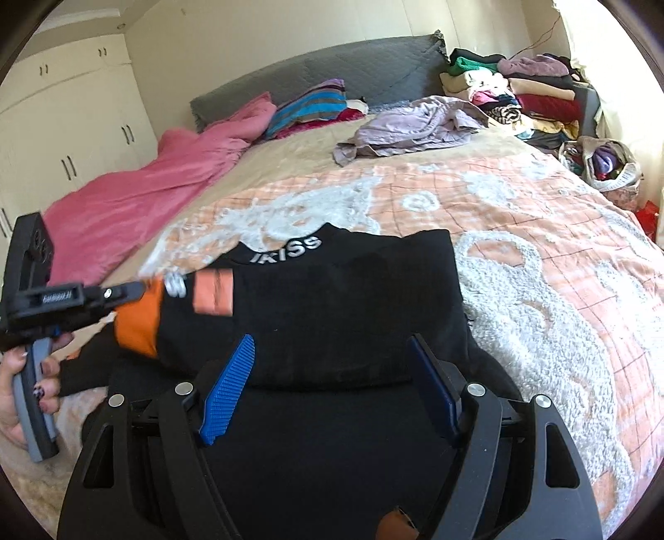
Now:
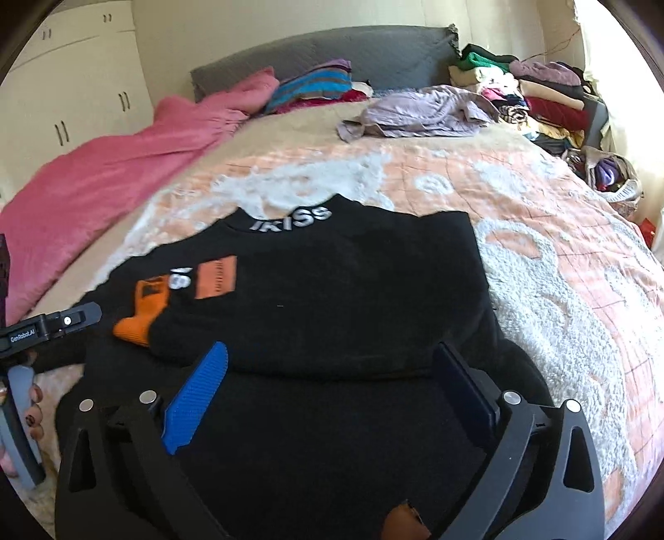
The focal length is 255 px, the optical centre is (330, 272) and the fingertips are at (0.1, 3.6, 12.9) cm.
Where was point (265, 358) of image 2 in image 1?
[262, 373]
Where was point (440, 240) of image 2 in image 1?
[420, 259]
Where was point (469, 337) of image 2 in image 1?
[442, 348]
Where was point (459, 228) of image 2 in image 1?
[438, 246]
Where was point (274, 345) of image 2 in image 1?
[270, 362]
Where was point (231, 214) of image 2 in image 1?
[234, 248]
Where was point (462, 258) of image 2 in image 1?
[439, 275]
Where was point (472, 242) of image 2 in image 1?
[449, 258]
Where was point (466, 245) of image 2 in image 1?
[443, 262]
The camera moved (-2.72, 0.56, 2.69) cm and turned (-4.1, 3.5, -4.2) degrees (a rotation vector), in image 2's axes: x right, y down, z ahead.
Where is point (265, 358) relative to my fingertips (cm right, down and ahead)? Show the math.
Match in image 1: (262, 373)
Lens distortion: too large to triangulate
Depth by eye ≈ 16.3 cm
Right of the camera ≈ -4.4 cm
Down from the camera ≈ 5.8 cm
From the fingertips = (right, down, depth) − fingertips = (-4.4, 5.8, 16.3) − (0.1, 3.6, 12.9) = (-4.5, 2.2, 3.4) cm
Between the fingers? no
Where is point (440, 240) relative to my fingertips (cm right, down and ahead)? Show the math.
Match in image 1: (420, 259)
Lens distortion: too large to triangulate
Depth by eye ≈ 21.4 cm
Right of the camera ≈ 10.0 cm
Down from the camera ≈ -2.9 cm
From the fingertips = (right, down, depth) − fingertips = (10.0, -2.9, 21.4) − (0.1, 3.6, 12.9) = (9.9, -6.5, 8.5) cm
Between the fingers? no
